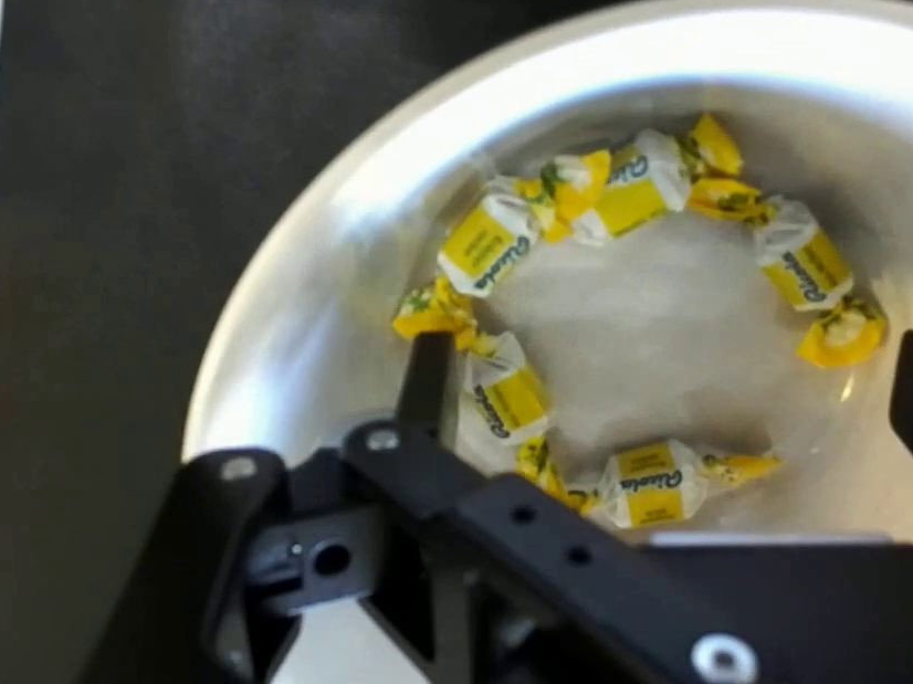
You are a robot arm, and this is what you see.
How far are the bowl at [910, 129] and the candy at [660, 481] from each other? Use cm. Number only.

9.6

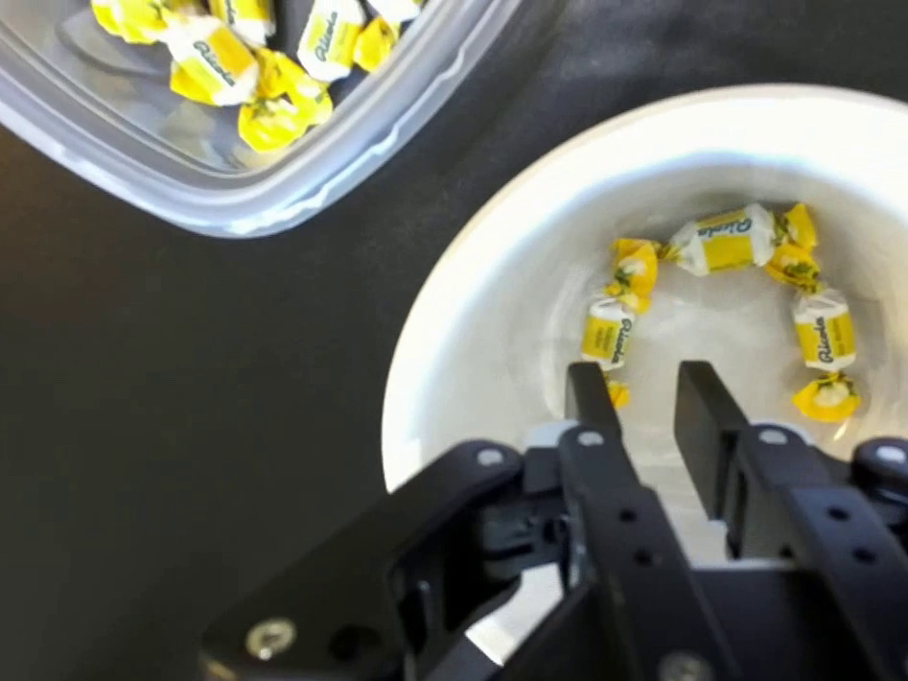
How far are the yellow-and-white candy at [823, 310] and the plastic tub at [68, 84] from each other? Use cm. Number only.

21.5

